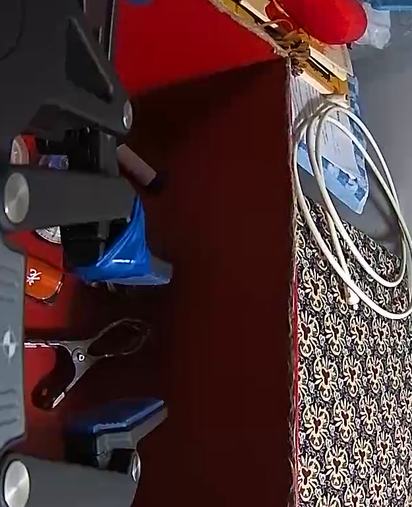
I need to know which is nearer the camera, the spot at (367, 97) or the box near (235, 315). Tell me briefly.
Should be the box near (235, 315).

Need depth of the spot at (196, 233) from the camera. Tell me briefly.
Looks like 12.0 in.

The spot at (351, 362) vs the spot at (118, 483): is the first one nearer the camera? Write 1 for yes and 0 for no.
0

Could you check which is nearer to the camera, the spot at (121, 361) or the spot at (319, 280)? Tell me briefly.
That would be the spot at (121, 361).

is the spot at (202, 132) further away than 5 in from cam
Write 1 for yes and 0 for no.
1

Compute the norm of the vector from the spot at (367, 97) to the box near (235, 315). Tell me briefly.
Straight line: 26.1 in.

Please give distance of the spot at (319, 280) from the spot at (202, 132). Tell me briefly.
I get 8.6 in.

